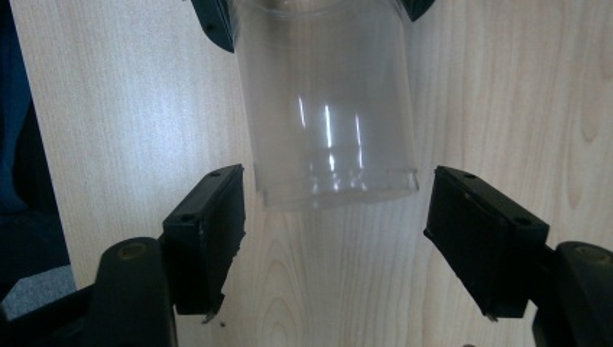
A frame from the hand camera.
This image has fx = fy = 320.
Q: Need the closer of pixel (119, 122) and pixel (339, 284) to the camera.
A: Pixel (119, 122)
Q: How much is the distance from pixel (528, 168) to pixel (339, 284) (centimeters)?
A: 15.6 cm
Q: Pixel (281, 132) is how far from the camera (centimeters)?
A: 18.0 cm
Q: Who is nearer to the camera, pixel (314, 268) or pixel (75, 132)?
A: Pixel (75, 132)
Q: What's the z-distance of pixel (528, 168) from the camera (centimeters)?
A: 22.0 cm
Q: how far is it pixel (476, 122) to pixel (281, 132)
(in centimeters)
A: 12.8 cm
